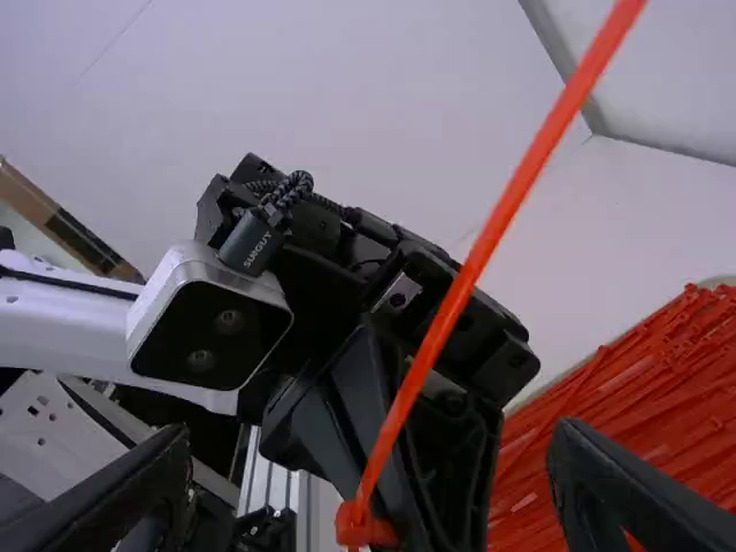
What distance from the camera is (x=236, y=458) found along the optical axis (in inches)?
86.28

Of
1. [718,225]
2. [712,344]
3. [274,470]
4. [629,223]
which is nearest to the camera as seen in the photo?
[712,344]

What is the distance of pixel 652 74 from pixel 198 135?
2.183 ft

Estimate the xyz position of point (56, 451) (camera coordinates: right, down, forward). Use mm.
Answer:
(-228, 124, 326)

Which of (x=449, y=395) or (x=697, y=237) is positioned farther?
(x=697, y=237)

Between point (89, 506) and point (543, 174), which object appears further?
point (543, 174)

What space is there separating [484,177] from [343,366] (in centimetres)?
71.6

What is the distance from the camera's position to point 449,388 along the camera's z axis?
0.161 meters

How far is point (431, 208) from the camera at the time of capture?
2.669 ft

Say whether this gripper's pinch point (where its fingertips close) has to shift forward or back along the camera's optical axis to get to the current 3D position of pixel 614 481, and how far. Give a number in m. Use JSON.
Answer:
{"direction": "back", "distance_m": 0.025}

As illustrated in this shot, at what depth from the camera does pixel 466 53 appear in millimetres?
717

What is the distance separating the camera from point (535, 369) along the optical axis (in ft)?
0.554

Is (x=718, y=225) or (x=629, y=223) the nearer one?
(x=718, y=225)

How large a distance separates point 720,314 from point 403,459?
16.44 inches

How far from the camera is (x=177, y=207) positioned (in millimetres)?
762

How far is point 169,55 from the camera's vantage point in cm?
66.9

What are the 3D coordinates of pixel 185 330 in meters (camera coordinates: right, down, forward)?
(-0.057, 0.015, 0.139)

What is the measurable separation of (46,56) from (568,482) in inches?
33.33

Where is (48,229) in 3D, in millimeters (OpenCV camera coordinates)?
(-1778, -288, 2476)

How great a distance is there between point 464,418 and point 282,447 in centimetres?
7.0

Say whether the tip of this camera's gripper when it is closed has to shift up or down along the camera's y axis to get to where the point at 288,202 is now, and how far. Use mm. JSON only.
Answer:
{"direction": "up", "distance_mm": 59}

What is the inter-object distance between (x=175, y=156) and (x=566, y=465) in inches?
30.36

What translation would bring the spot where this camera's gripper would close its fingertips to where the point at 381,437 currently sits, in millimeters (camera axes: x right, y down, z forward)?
(2, 7, 26)

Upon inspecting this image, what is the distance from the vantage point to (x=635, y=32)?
0.575 meters

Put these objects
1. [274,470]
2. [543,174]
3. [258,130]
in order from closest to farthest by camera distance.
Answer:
[274,470], [258,130], [543,174]

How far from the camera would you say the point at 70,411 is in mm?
342

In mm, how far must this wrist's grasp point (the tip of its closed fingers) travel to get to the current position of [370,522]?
31
